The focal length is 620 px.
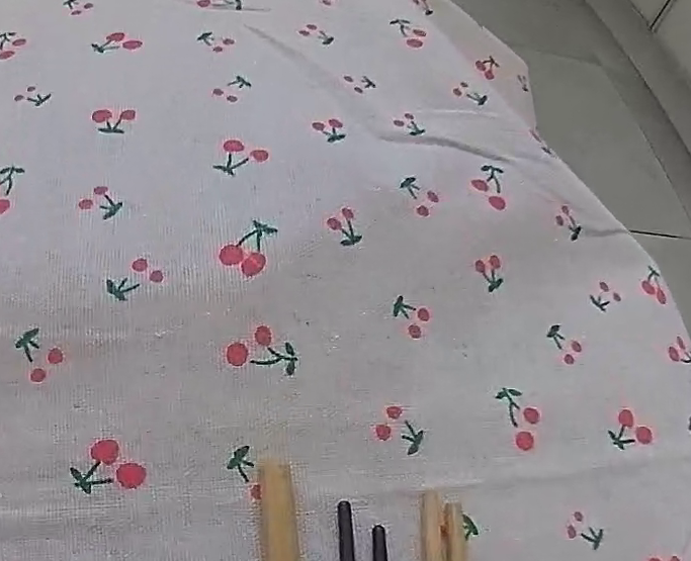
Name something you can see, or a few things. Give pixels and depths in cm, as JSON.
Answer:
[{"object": "tabletop", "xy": [74, 198], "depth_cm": 16.5}]

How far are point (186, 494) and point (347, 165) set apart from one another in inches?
4.26

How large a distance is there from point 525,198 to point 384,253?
0.06 meters

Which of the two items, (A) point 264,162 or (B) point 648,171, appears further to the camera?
(B) point 648,171

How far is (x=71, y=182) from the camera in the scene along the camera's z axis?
0.17 metres

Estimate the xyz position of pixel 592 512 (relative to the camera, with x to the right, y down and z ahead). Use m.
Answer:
(0.072, 0.061, 0.158)

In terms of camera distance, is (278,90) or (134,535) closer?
(134,535)

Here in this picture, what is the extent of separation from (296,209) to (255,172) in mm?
18

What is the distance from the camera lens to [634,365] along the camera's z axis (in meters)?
0.19

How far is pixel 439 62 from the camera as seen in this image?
0.23m

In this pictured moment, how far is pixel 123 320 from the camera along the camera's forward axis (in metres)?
0.15

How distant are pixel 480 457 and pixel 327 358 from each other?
0.05m

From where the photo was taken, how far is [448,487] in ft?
0.50

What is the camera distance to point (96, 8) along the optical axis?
0.22 m

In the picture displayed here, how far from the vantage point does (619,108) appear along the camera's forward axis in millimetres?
759

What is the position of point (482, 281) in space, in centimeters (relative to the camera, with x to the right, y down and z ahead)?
(4.1, -0.1, 18.7)

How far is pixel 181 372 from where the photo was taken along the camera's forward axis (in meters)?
0.15

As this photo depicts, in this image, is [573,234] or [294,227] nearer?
[294,227]
